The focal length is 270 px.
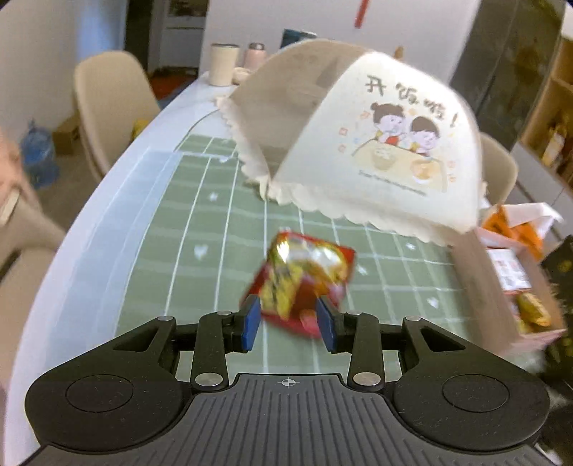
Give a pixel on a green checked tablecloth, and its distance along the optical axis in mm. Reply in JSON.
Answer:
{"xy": [201, 222], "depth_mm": 316}

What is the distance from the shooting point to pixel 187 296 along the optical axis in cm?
24.7

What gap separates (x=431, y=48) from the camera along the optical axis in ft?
4.498

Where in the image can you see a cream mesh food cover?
(376, 143)

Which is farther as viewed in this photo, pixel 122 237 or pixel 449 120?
pixel 449 120

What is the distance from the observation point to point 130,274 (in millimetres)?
245

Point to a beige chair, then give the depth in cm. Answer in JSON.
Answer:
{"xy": [111, 104], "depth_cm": 66.2}

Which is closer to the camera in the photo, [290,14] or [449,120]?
[449,120]

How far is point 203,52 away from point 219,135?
1472 millimetres

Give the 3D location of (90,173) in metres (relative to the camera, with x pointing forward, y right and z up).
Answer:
(1.349, -1.279, 0.411)

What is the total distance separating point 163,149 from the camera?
41.3cm

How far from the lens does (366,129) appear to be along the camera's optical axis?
1.211ft

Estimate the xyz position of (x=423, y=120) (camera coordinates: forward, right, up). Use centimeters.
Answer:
(36.4, 21.8, 18.9)

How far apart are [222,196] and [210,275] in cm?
13.1

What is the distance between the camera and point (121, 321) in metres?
0.209

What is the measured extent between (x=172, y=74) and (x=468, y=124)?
3.644m

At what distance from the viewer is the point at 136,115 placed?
801mm

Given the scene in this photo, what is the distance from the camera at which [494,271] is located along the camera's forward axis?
0.944ft

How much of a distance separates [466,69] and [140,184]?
6.942 ft

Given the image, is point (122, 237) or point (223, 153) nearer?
point (122, 237)
